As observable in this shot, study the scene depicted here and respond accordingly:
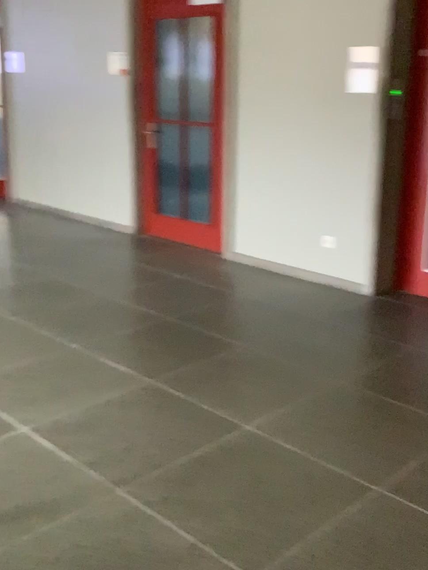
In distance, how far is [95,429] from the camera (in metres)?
3.13

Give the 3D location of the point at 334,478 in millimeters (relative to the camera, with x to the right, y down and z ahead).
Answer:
(462, 743, 2746)

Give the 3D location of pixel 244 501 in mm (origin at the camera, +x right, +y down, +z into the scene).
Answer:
(112, 782, 2604)

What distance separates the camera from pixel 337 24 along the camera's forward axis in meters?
4.81

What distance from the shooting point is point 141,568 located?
2.27 m

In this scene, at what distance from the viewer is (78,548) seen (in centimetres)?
236

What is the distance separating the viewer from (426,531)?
7.96 ft

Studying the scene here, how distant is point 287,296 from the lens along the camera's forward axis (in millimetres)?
4943

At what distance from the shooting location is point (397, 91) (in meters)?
4.64

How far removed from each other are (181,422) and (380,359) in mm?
1270

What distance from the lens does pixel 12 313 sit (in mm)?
4565

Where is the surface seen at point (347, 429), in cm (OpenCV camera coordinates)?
(59, 63, 313)

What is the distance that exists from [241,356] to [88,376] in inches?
32.6

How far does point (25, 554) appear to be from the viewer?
233 centimetres
